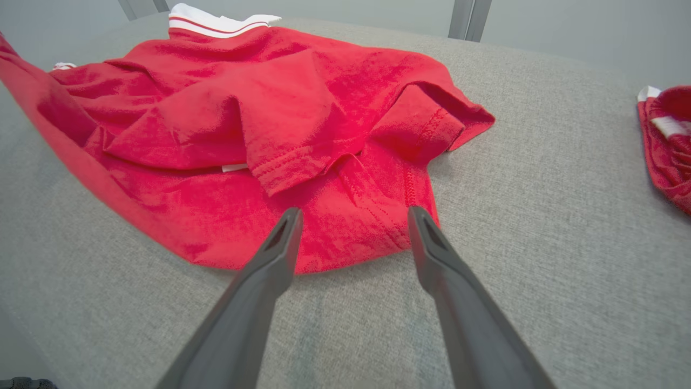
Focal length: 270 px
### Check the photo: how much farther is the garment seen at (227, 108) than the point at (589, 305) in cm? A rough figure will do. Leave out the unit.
4

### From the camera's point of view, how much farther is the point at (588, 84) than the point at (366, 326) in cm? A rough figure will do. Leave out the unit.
11

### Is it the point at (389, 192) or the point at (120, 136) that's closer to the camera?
point at (389, 192)

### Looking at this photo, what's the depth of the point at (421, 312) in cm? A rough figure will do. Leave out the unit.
12

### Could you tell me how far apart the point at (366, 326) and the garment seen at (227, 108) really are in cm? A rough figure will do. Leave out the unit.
14

